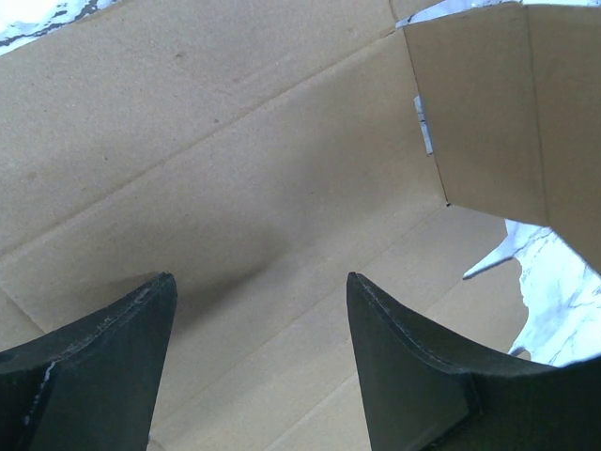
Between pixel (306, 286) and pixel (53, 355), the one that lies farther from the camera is pixel (306, 286).
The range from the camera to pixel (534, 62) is 13.6 centimetres.
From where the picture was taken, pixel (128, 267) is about 14.2 centimetres away.
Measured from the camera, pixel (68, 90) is 12.0 centimetres away.
